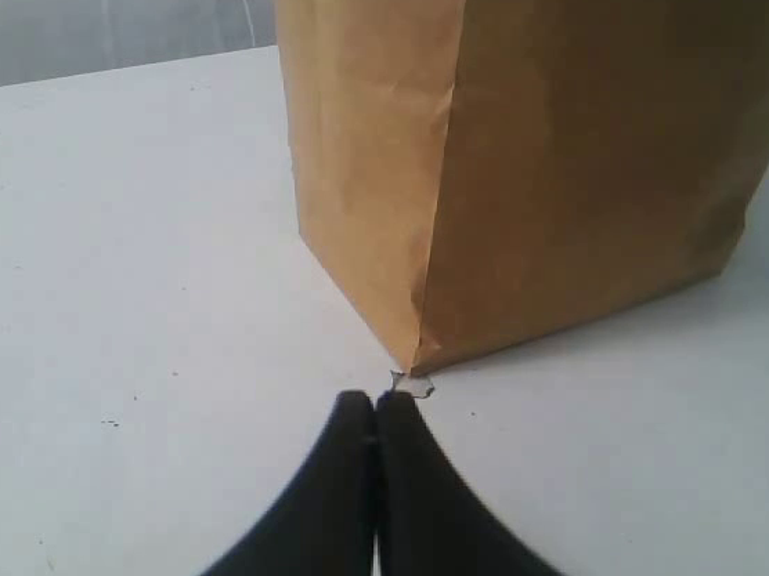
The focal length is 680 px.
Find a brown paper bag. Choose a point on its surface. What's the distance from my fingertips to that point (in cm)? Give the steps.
Where the fingertips would meet: pixel (373, 440), depth: about 12.0 cm
Brown paper bag: pixel (534, 141), depth: about 25.7 cm
Forward = object depth - fingertip depth = 25.7 - 12.0 = 13.7 cm
Right of the fingertips: about 6.3 cm
Down from the fingertips: about -7.6 cm
Straight-line distance = sqrt(forward^2 + right^2 + down^2) = sqrt(13.7^2 + 6.3^2 + (-7.6)^2) = 16.9 cm
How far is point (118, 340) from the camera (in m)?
0.351
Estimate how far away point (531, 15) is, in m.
0.226
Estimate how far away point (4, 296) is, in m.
0.387
